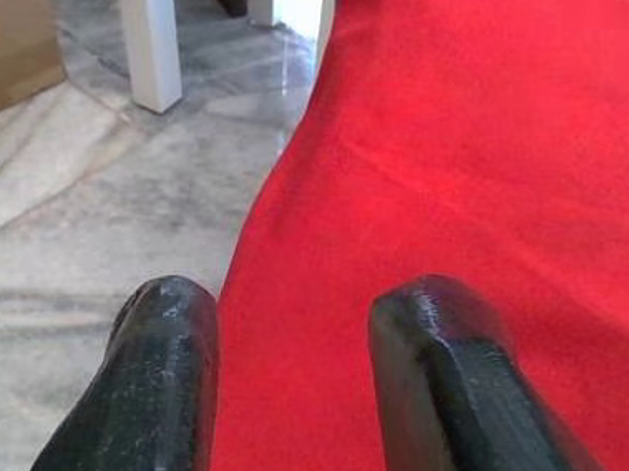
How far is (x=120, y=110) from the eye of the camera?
0.96 metres

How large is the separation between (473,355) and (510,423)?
0.01 metres

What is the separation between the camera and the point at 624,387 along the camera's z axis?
193 mm

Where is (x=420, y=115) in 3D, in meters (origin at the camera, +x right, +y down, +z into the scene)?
(0.037, -0.042, 0.243)

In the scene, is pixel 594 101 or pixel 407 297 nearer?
pixel 407 297

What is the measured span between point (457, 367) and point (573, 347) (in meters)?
0.14

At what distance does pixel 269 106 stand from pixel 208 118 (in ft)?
0.31

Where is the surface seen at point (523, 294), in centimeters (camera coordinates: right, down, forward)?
(6.3, 1.8, 21.0)

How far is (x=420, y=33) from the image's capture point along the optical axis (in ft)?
0.83

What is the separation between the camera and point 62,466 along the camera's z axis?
58mm

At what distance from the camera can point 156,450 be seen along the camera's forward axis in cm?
5.9

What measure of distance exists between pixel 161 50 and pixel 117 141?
0.14 metres

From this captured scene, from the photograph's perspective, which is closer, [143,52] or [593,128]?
[593,128]

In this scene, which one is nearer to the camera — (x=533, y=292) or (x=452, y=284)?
(x=452, y=284)

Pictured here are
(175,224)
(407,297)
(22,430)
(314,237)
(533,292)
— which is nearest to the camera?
(407,297)

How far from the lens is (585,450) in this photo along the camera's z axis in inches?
2.56

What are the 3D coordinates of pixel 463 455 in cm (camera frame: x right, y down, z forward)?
(1.3, 2.0, 6.2)

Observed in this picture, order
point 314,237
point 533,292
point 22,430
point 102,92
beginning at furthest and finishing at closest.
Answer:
point 102,92 → point 22,430 → point 314,237 → point 533,292

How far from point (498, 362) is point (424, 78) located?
0.619 feet

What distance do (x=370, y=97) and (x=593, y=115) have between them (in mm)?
76

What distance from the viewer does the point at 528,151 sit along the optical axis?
22.4 centimetres

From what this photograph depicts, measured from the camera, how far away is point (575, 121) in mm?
223

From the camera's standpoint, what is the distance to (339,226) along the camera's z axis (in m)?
0.25
